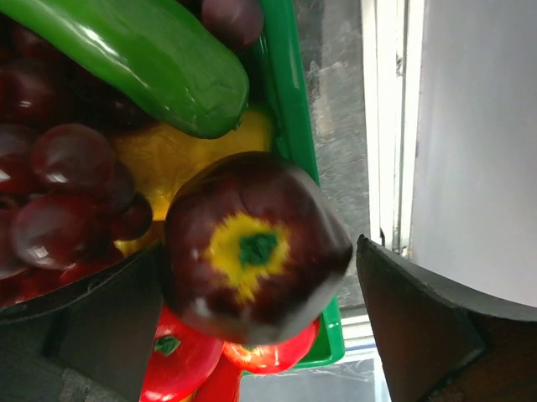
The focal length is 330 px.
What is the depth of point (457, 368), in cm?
7.1
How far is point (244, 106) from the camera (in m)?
0.105
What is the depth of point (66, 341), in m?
0.071
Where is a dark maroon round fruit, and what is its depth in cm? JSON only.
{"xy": [71, 155], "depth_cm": 8.8}
